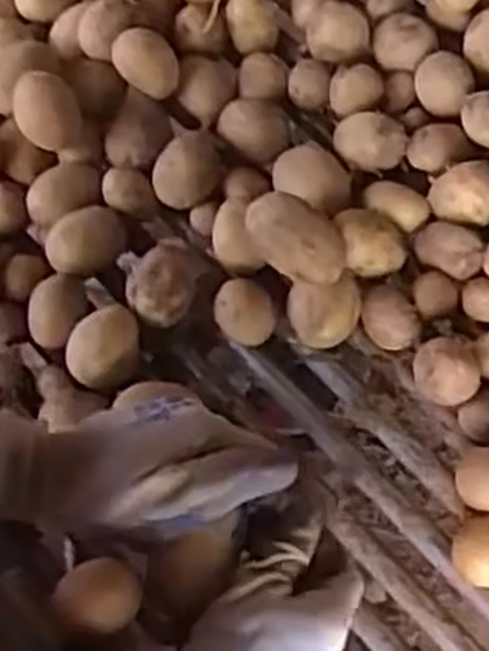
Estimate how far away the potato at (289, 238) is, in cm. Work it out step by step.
Opposite edges: (248, 205), (342, 273)
Actual span ~ 7.6 cm
Apparent span = sqrt((342 - 248)**2 + (273 - 205)**2) = 116 px
Focal length ~ 980 px
Depth = focal length * actual span / apparent span = 980 * 7.6 / 116 = 64.2 cm
